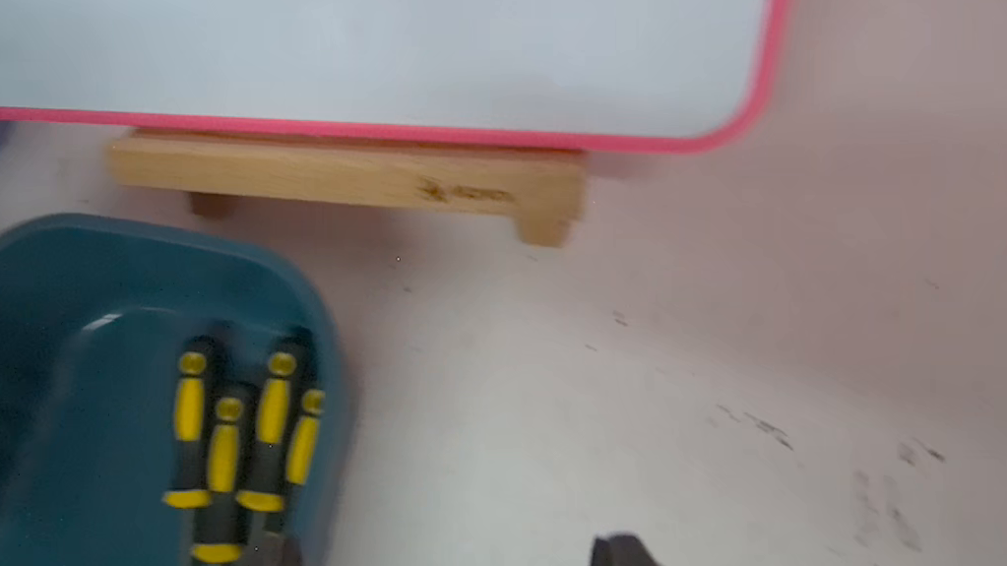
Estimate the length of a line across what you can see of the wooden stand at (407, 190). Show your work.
True size ≈ 18.4 cm
Edges: (112, 175), (583, 199)
Size in the image = √((583 − 112)² + (199 − 175)²) = 472 px
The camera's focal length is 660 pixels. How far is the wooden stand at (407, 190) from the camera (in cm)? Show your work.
Depth = focal length × true size / size in the image = 660 × 18.4 / 472 = 25.7 cm
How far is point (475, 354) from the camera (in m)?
0.27
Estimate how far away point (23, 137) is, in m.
0.34
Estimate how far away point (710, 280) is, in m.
0.27
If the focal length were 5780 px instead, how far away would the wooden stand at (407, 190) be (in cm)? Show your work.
Depth = focal length × true size / size in the image = 5780 × 18.4 / 472 = 225.3 cm
